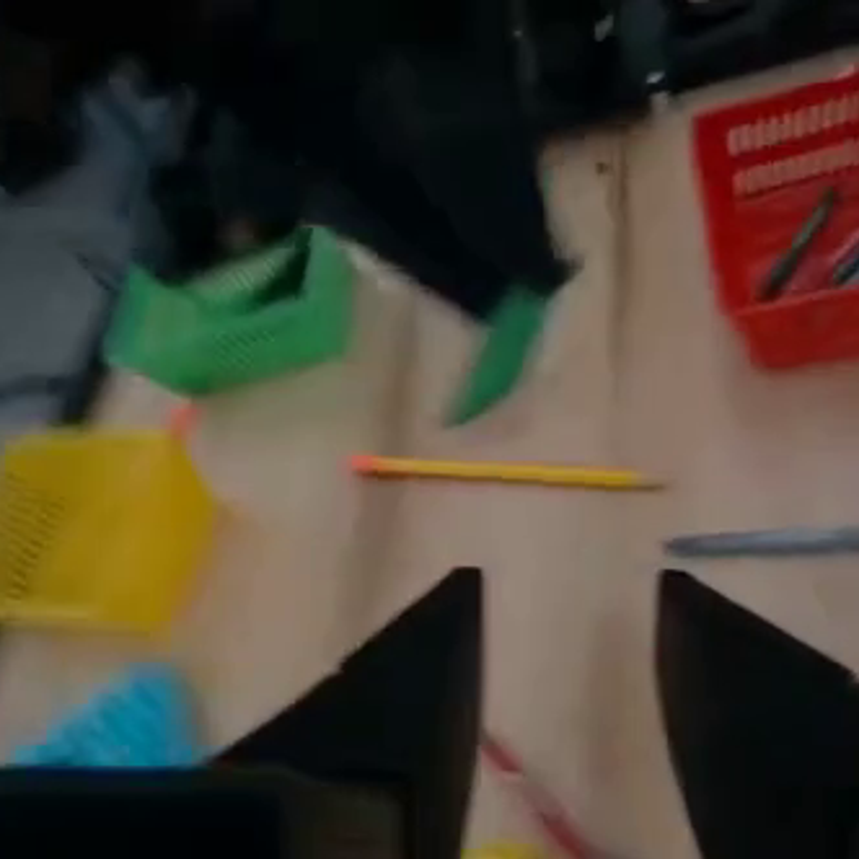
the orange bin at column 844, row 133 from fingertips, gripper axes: 16.8 cm to the right, 7.4 cm up, 38.4 cm forward.
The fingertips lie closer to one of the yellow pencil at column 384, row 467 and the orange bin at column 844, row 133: the yellow pencil.
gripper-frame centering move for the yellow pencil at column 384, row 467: 7.9 cm to the left, 9.9 cm down.
